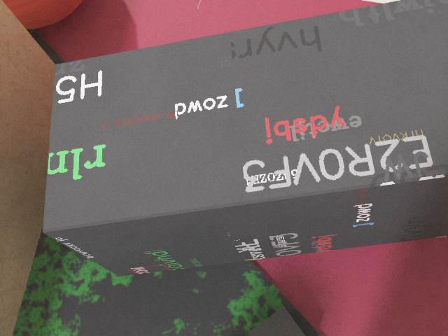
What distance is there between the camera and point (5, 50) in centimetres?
22.9

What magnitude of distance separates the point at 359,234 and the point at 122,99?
0.355ft

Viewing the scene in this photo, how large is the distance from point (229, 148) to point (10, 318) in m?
0.142

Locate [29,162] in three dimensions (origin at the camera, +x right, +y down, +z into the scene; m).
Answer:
(-0.094, -0.003, 0.250)

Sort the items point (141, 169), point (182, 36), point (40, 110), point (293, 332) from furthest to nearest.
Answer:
point (182, 36), point (40, 110), point (293, 332), point (141, 169)

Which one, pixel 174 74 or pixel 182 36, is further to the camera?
pixel 182 36

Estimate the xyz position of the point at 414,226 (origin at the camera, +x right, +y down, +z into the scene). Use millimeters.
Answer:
(76, 23, 207)

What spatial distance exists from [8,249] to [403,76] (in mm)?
184

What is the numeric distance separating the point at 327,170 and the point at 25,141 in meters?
0.150

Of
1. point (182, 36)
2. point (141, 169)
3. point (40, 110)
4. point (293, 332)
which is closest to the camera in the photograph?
point (141, 169)

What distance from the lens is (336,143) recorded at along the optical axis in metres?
0.172

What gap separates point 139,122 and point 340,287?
11.3 cm

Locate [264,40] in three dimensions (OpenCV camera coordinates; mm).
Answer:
(15, -48, 194)

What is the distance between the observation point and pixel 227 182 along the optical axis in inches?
6.83

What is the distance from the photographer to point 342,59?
0.184 meters

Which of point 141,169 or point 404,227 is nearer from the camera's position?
point 141,169

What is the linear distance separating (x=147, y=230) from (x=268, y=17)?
16.0cm

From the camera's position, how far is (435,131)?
167 mm

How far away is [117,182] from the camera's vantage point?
182 millimetres

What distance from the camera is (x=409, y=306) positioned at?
0.717 feet

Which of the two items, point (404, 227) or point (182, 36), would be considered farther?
point (182, 36)

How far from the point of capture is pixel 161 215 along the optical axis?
17.4 cm

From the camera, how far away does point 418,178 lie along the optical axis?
0.162 m
